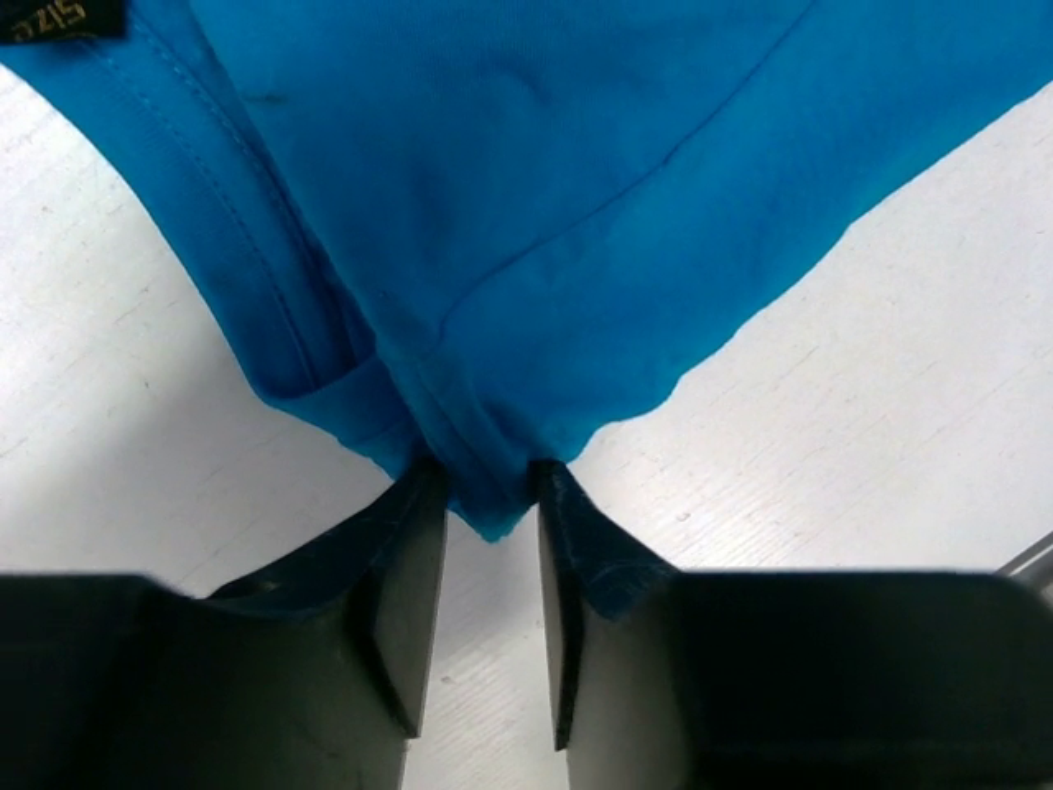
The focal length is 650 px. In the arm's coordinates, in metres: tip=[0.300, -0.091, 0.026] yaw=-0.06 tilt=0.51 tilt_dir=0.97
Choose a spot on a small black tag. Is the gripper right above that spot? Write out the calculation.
Small black tag: pixel (30, 25)
Where the gripper would land: (489, 469)
Offset right in the image ≈ -0.065 m
Offset up in the image ≈ 0.089 m
Image right, in the arm's axes = (cos(yaw), sin(yaw)) = (cos(-0.06), sin(-0.06)) = (0.998, -0.060)
Image up, in the arm's axes = (-sin(yaw), cos(yaw)) = (0.060, 0.998)
Move = offset right × image right + offset up × image up = -0.065 × (0.998, -0.060) + 0.089 × (0.060, 0.998) = (-0.060, 0.093) m
Target = tip + move = (0.300, -0.091) + (-0.060, 0.093) = (0.240, 0.002) m
Length of the move = √((-0.060)² + 0.093²) = 0.111 m
Lined up (within 0.02 m)? 0.111 ≥ 0.02, so no
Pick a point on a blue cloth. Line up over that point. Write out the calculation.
Blue cloth: pixel (466, 226)
Where the gripper would land: (489, 469)
Offset right in the image ≈ -0.002 m
Offset up in the image ≈ 0.055 m
Image right, in the arm's axes = (cos(yaw), sin(yaw)) = (cos(-0.06), sin(-0.06)) = (0.998, -0.060)
Image up, in the arm's axes = (-sin(yaw), cos(yaw)) = (0.060, 0.998)
Move = offset right × image right + offset up × image up = -0.002 × (0.998, -0.060) + 0.055 × (0.060, 0.998) = (0.001, 0.055) m
Target = tip + move = (0.300, -0.091) + (0.001, 0.055) = (0.301, -0.036) m
Length of the move = √(0.001² + 0.055²) = 0.055 m
Lined up already (within 0.02 m)? 0.055 ≥ 0.02, so no
